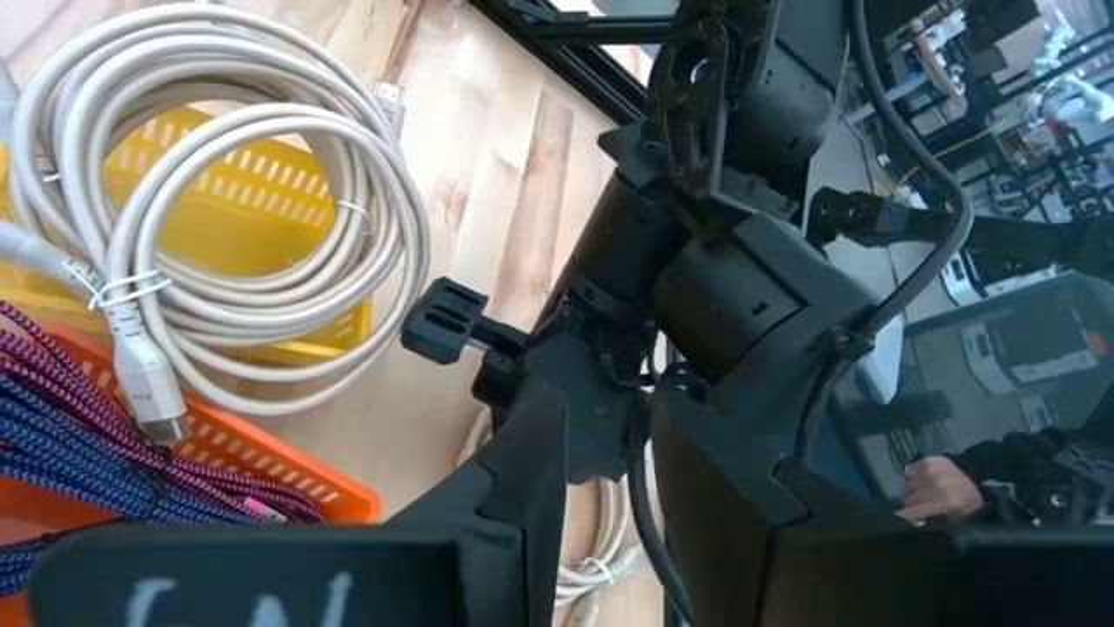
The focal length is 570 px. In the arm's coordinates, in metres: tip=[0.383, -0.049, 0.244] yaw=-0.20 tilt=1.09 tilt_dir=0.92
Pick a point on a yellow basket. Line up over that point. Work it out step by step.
Yellow basket: at (249, 220)
Where the gripper would land: (252, 576)
Offset right in the picture ≈ -0.059 m
Offset up in the picture ≈ 0.180 m
Picture right, in the arm's axes = (cos(yaw), sin(yaw)) = (cos(-0.20), sin(-0.20)) = (0.980, -0.199)
Picture up, in the arm's axes = (-sin(yaw), cos(yaw)) = (0.199, 0.980)
Move = offset right × picture right + offset up × picture up = -0.059 × (0.980, -0.199) + 0.180 × (0.199, 0.980) = (-0.022, 0.188) m
Target = tip + move = (0.383, -0.049) + (-0.022, 0.188) = (0.361, 0.139) m
Distance to move = √((-0.022)² + 0.188²) = 0.189 m
Lined up already (within 0.02 m)? 0.189 ≥ 0.02, so no
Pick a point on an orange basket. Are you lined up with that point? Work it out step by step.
Orange basket: at (230, 444)
Where the gripper would land: (252, 576)
Offset right in the picture ≈ -0.035 m
Offset up in the picture ≈ 0.042 m
Picture right, in the arm's axes = (cos(yaw), sin(yaw)) = (cos(-0.20), sin(-0.20)) = (0.980, -0.199)
Picture up, in the arm's axes = (-sin(yaw), cos(yaw)) = (0.199, 0.980)
Move = offset right × picture right + offset up × picture up = -0.035 × (0.980, -0.199) + 0.042 × (0.199, 0.980) = (-0.026, 0.048) m
Target = tip + move = (0.383, -0.049) + (-0.026, 0.048) = (0.357, -0.001) m
Distance to move = √((-0.026)² + 0.048²) = 0.055 m
Lined up (within 0.02 m)? 0.055 ≥ 0.02, so no
